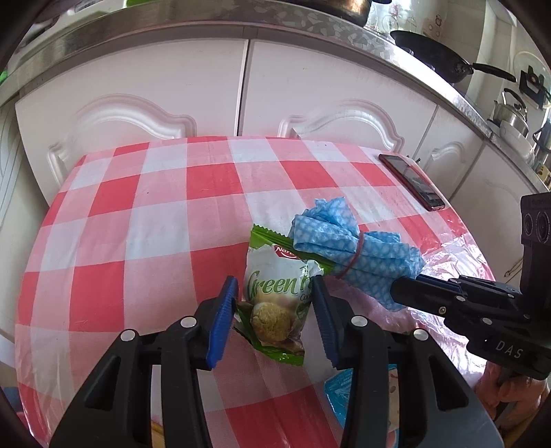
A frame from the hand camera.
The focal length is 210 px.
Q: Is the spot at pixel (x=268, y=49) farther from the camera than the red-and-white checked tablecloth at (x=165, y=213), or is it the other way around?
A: spot at pixel (x=268, y=49)
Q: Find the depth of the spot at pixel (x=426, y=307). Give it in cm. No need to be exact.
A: 10
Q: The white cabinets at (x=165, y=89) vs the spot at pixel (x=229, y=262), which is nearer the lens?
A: spot at pixel (x=229, y=262)
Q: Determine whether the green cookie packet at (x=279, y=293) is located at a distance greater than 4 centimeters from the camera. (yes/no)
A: yes
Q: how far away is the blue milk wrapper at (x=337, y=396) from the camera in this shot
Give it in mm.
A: 87
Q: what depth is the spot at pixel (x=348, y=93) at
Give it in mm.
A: 274
